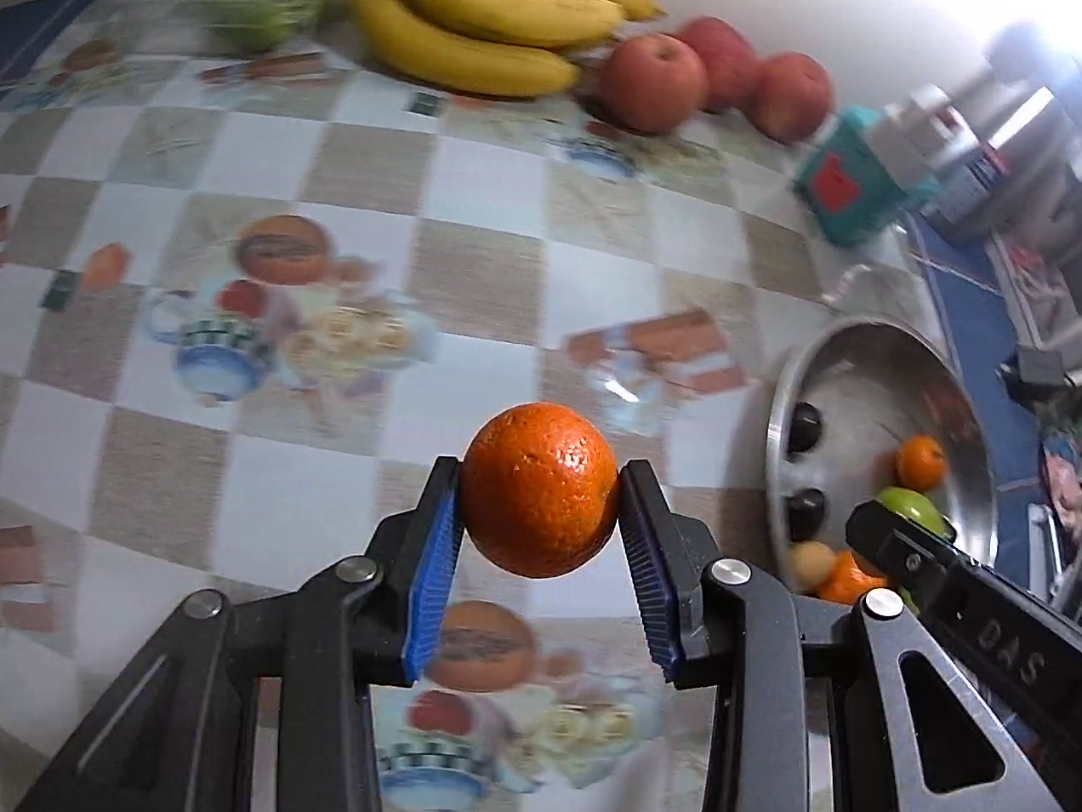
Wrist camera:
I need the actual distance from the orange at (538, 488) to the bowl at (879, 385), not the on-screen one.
31 cm
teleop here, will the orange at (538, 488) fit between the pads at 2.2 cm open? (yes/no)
no
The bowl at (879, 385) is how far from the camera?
30 cm
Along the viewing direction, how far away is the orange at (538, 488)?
10 cm
